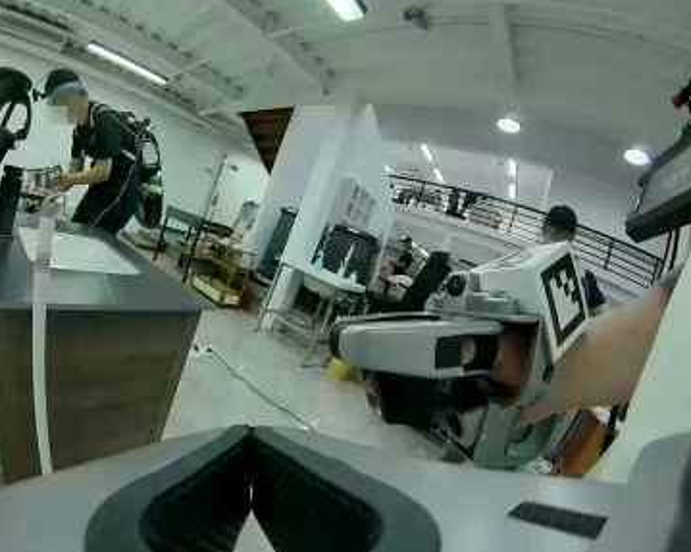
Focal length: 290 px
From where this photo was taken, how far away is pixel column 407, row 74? 266.8 cm
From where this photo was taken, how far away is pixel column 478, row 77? 237.2 cm
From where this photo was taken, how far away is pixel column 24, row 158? 236.5 cm
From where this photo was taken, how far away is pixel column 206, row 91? 379.1 cm
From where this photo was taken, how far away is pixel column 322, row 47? 255.6 cm
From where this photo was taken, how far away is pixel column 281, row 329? 303.2 cm
